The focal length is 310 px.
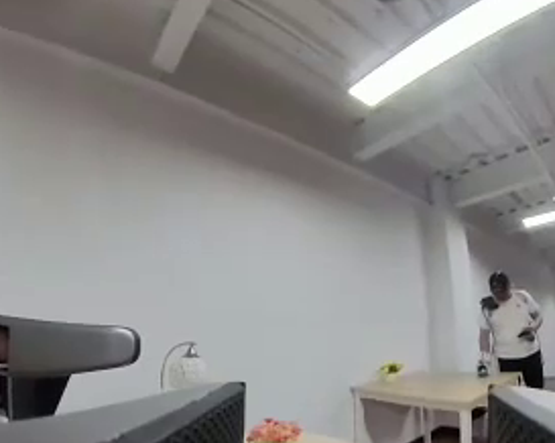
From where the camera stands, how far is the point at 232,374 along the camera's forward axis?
69.92 inches

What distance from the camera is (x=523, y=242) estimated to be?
4373 millimetres

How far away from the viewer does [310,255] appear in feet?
7.55

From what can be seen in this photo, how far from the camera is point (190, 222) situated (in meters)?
1.89

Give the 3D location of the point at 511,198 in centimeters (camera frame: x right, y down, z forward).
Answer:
(343.9, -38.2, 369.5)

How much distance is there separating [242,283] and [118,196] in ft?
2.91

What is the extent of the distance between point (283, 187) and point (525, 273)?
4.81 m

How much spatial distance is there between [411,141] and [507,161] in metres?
1.20

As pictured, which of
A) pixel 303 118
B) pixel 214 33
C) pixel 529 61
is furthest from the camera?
pixel 303 118

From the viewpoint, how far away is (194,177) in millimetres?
1970

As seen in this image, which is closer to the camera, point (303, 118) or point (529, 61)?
point (529, 61)

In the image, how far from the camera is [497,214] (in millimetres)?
4261

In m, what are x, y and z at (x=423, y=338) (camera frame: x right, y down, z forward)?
(1.474, 1.240, 2.809)

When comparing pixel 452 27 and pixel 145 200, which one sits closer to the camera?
pixel 452 27

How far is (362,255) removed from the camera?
2.60 meters

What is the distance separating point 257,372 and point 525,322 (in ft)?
7.30

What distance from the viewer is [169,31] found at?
1596mm

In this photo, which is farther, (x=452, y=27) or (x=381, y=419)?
(x=381, y=419)

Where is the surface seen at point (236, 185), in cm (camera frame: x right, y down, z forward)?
(-27.7, -23.8, 212.0)

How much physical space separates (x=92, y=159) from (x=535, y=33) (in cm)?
276.3

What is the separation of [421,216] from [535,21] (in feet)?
7.73

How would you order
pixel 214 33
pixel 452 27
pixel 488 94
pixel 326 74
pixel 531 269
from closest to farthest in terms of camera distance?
pixel 452 27 < pixel 488 94 < pixel 214 33 < pixel 326 74 < pixel 531 269

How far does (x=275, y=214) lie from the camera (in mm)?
2224
